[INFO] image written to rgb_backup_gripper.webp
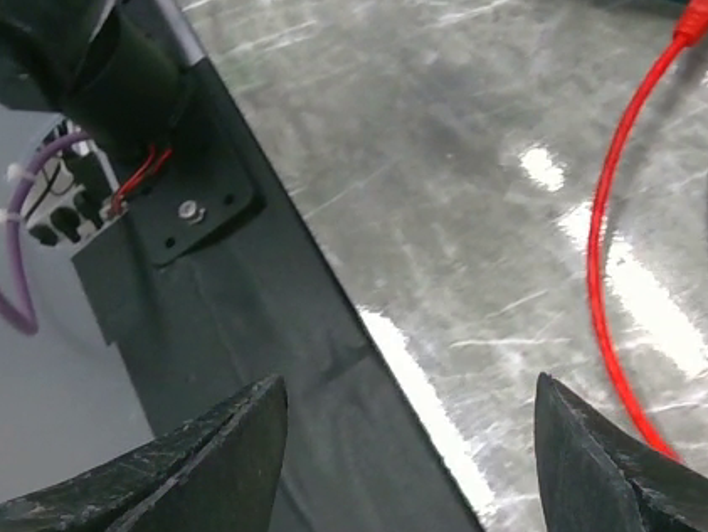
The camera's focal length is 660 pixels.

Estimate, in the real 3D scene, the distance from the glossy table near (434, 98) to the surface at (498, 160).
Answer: 5.3 centimeters
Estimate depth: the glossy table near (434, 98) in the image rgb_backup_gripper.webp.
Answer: 35.0 centimeters
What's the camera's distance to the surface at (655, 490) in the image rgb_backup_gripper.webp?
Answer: 7.8 centimeters
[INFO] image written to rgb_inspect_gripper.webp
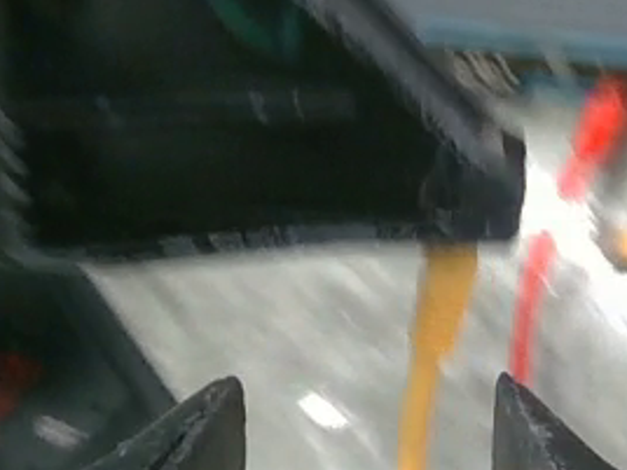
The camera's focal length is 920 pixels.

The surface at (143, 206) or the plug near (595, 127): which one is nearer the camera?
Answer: the surface at (143, 206)
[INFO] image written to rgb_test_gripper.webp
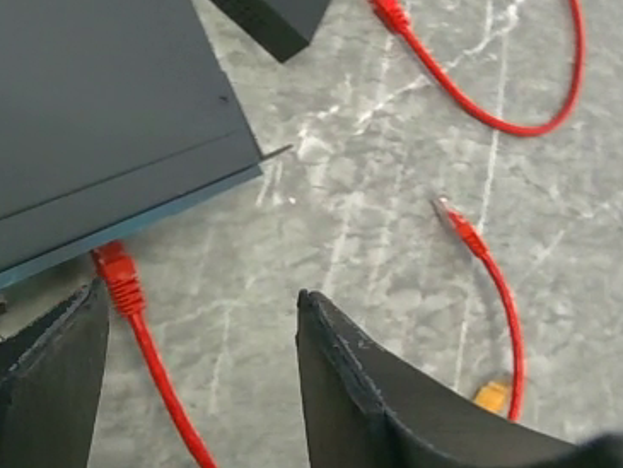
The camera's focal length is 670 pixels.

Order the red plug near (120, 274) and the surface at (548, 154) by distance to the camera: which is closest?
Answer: the red plug near (120, 274)
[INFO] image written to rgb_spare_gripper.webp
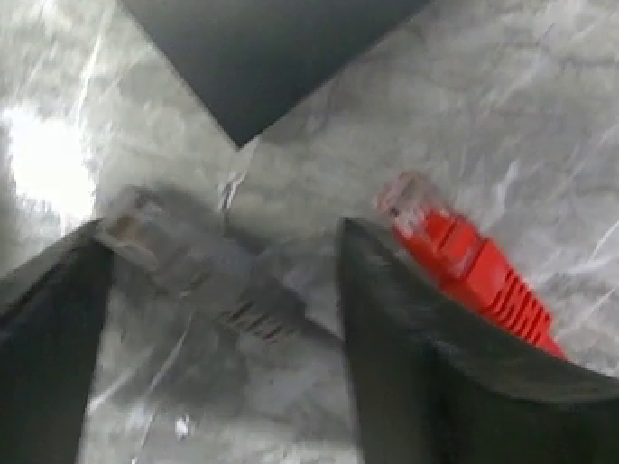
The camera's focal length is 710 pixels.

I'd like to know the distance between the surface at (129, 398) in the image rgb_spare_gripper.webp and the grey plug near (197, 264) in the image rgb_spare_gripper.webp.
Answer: 4.5 centimeters
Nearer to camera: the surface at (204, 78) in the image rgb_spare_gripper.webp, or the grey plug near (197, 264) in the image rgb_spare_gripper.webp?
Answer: the surface at (204, 78) in the image rgb_spare_gripper.webp
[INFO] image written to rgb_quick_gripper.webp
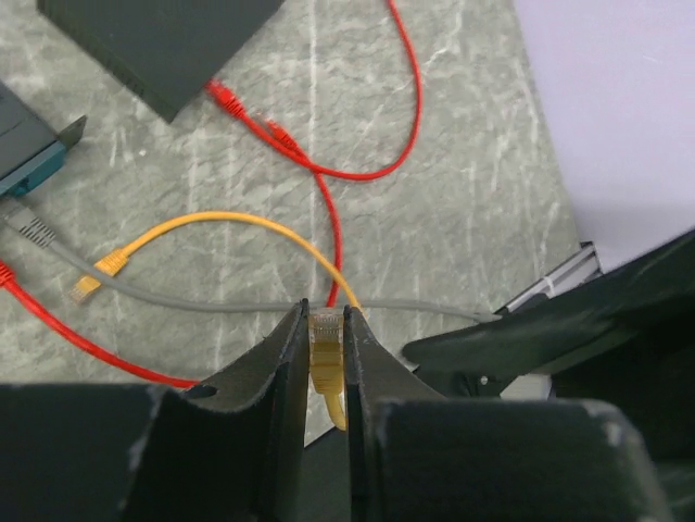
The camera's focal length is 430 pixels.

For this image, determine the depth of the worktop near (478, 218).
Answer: 51.8 centimeters
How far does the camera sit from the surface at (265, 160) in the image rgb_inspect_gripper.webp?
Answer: 14.8 centimeters
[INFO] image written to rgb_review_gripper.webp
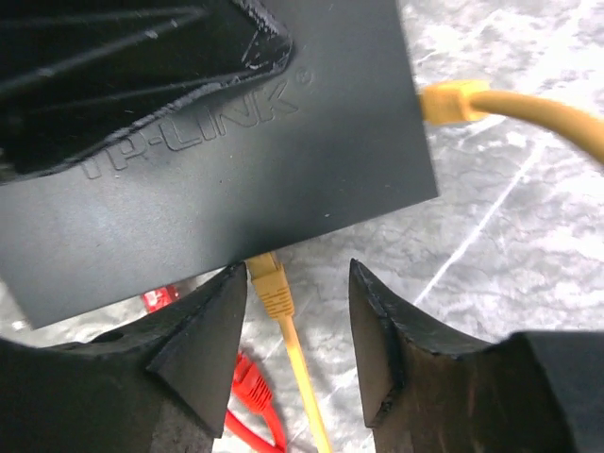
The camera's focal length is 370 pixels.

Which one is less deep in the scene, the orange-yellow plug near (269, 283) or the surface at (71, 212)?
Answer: the surface at (71, 212)
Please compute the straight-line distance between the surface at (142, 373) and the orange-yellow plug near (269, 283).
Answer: 9.5 centimeters
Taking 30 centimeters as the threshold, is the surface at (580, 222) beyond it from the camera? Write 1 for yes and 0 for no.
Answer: 0
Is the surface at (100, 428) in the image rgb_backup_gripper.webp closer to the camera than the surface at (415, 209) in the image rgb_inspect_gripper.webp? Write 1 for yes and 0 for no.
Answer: 0
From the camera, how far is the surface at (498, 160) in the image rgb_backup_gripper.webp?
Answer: 32.3 centimeters
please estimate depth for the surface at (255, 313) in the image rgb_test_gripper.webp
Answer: 31.7 centimeters
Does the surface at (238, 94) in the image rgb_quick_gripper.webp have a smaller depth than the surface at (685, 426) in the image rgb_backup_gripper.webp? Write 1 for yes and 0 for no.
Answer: 0
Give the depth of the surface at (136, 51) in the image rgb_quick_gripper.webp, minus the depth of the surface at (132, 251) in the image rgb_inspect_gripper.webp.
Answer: 13.1 centimeters
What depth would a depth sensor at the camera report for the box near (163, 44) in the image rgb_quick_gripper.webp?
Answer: 28.8 centimeters
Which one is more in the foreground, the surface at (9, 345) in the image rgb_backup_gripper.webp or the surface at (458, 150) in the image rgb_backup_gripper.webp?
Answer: the surface at (458, 150) in the image rgb_backup_gripper.webp
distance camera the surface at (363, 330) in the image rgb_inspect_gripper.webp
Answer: 38.0 centimeters
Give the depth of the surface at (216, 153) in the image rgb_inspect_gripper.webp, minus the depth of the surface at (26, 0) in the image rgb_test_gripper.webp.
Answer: -8.0 centimeters
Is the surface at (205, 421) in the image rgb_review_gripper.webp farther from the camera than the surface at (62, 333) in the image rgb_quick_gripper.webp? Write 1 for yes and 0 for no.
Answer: 0
